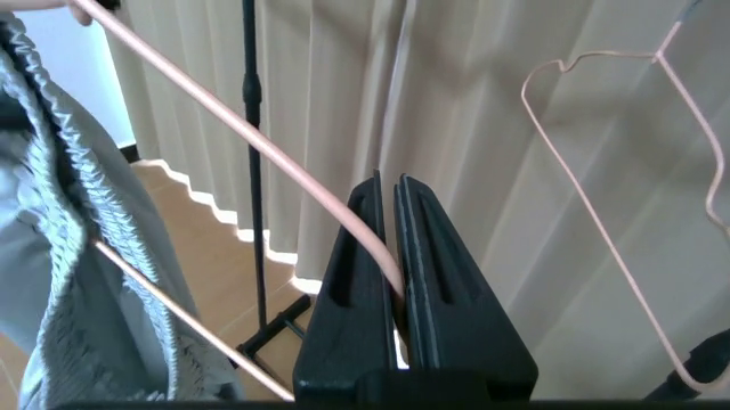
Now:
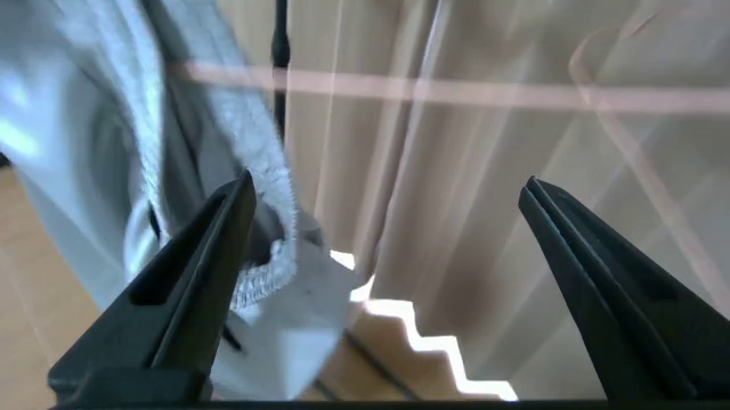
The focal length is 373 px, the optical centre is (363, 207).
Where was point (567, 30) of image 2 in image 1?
[516, 62]
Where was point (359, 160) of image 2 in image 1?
[337, 188]
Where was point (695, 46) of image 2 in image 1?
[626, 75]
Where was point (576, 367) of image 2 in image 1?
[558, 378]
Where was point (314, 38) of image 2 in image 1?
[286, 75]
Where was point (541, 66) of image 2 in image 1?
[496, 95]
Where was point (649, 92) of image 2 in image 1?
[593, 116]
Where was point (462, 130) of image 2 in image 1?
[431, 156]
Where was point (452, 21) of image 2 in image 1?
[413, 57]
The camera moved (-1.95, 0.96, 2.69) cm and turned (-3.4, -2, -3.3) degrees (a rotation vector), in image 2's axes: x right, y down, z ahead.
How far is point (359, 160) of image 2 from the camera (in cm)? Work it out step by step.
Same point in image 1: (337, 188)
Lens distortion: small
With the camera's turn undone = (337, 188) rotated by (3.4, 2, 3.3) degrees = (352, 165)
Shift in x = 352 - 359 = -7 px, too small to triangulate
Depth ≈ 92.9 cm
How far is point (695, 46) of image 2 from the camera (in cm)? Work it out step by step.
Same point in image 1: (626, 75)
Lens distortion: small
With the camera's turn undone = (626, 75) rotated by (3.4, 2, 3.3) degrees = (661, 62)
Shift in x = 661 - 695 = -34 px
Pixels from centre = 661 - 363 = 298 px
Depth = (focal length × move right - pixels from centre × move ahead) / shift = (373 × (-1.95) - 298 × 2.69) / (-34) = (-727.35 - 801.62) / (-34) = -1528.97 / (-34) = 45.0 cm
